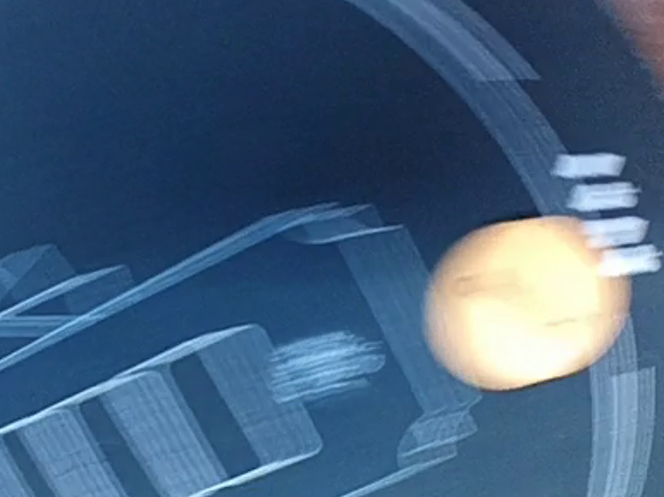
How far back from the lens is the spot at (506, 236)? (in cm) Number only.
16.2
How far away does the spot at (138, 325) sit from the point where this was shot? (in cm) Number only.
16.3
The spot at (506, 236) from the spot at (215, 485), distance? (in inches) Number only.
4.5
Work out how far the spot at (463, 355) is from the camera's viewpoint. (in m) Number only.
0.165
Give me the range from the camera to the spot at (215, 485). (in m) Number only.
0.169
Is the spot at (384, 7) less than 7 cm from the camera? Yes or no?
No
